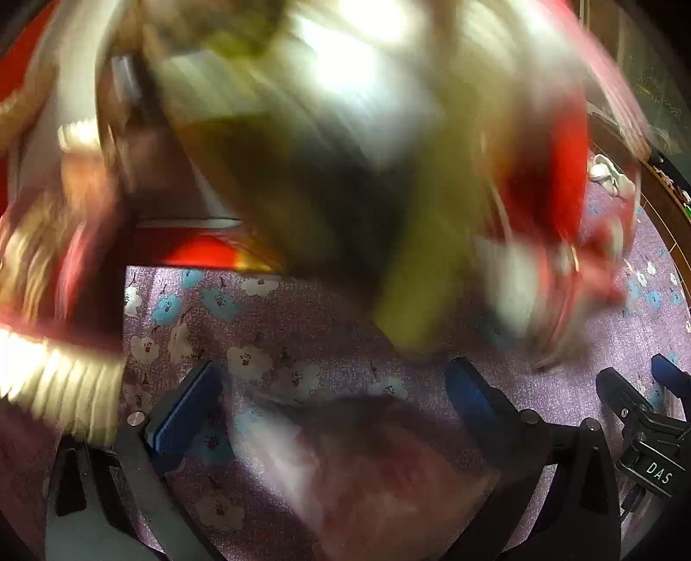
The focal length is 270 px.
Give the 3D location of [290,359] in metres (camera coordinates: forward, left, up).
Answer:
(0.114, 0.019, -0.034)

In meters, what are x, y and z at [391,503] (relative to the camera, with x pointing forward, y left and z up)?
(0.074, -0.022, -0.084)

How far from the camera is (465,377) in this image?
8.9cm

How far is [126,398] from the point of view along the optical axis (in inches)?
3.61

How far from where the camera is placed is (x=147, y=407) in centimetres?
9.2

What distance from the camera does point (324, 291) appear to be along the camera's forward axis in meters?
0.14

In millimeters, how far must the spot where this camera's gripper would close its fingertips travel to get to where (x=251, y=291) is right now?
52

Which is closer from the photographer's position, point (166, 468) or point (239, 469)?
point (166, 468)

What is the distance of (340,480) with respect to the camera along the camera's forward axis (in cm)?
8.2

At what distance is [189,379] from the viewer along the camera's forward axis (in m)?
0.09

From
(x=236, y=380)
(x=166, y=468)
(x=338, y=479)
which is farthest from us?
(x=236, y=380)

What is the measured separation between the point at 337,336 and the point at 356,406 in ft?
0.11

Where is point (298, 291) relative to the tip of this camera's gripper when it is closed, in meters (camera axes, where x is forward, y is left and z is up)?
(0.005, 0.017, 0.031)

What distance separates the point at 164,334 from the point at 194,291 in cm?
2.9

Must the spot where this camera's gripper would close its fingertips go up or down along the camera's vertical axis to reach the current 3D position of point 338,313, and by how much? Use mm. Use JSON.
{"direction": "up", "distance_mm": 20}

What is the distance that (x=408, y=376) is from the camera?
0.356 feet

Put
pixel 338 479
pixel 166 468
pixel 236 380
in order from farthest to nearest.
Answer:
pixel 236 380 → pixel 338 479 → pixel 166 468

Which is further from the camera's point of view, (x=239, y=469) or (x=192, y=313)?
(x=192, y=313)

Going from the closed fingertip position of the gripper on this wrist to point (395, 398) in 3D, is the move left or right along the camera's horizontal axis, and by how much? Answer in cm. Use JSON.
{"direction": "right", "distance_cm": 2.7}

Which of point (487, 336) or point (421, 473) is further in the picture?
point (487, 336)

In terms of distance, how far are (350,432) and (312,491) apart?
0.096 ft

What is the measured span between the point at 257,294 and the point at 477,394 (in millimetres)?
110

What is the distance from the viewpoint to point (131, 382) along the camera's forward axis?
0.322ft

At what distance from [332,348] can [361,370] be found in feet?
0.05

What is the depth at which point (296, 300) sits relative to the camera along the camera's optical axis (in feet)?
0.43

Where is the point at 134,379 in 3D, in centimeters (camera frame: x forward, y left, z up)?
(9.9, 9.9, -4.8)
